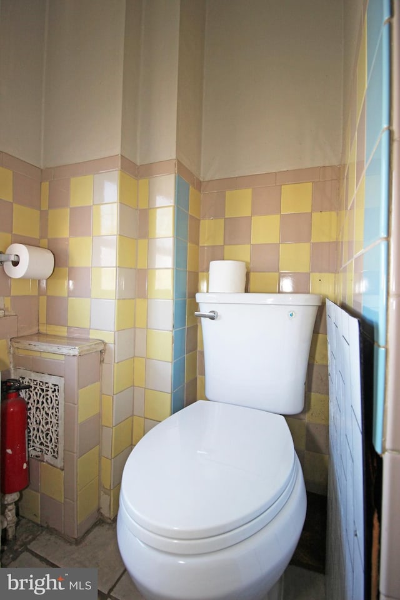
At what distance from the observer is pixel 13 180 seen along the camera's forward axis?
1.11 m

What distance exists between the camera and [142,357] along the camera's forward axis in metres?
1.16

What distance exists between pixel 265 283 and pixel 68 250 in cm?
83

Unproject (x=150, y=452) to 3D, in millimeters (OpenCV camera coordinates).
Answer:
(-123, 382, 708)

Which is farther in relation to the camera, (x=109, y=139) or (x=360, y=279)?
(x=109, y=139)

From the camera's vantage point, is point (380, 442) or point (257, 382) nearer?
point (380, 442)

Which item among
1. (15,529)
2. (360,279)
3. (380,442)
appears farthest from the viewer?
(15,529)

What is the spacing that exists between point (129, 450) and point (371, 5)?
1421mm

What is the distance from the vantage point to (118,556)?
94 centimetres

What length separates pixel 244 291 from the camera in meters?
1.20

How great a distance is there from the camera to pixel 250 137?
48.2 inches

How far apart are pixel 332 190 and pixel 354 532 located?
3.50 feet

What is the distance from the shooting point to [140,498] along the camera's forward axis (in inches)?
22.2

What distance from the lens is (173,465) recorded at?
0.66 metres

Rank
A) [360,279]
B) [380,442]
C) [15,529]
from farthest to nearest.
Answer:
[15,529] > [360,279] > [380,442]

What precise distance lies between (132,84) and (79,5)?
1.33 ft

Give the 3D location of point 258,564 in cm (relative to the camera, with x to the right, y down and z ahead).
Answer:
(11, 48, 51)

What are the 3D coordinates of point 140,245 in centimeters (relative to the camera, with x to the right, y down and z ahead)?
(-24, -22, 116)

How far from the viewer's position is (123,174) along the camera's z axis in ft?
3.53

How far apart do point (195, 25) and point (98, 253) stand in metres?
1.07

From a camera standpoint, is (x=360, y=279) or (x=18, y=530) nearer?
(x=360, y=279)

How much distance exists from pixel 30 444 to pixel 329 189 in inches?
59.8

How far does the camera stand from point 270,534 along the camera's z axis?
1.77 ft
